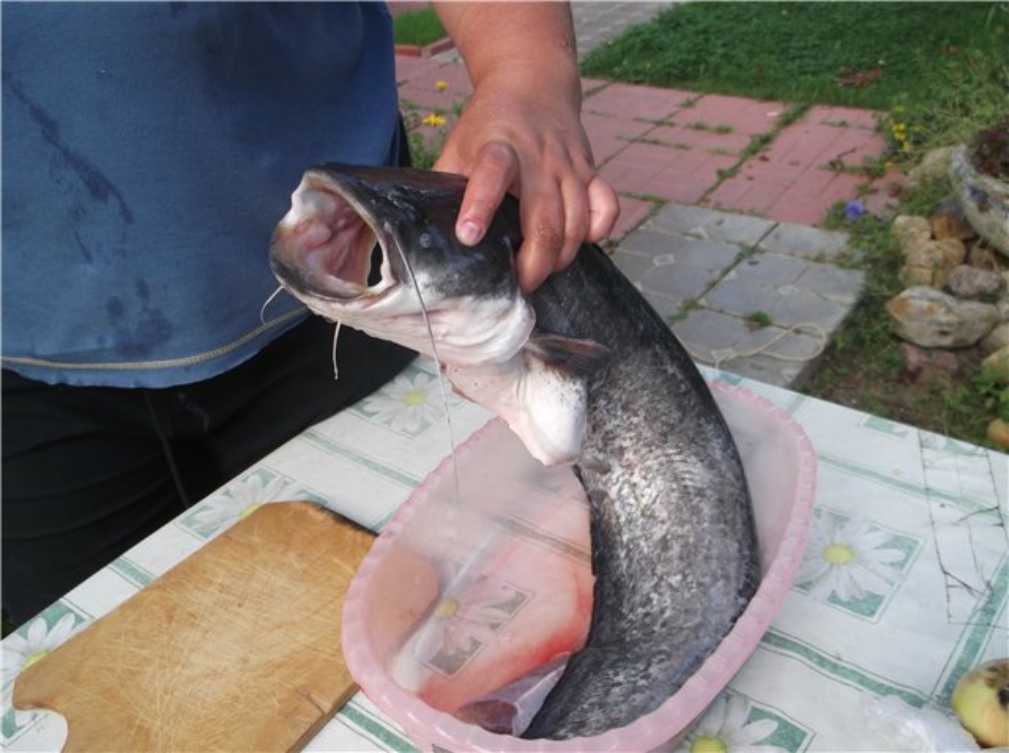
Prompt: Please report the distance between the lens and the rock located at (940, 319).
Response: 226.0 centimeters.

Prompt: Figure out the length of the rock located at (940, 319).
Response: 19.1 centimeters.

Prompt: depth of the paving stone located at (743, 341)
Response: 237.7 centimeters.

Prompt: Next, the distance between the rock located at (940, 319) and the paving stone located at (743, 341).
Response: 35.2 centimeters.

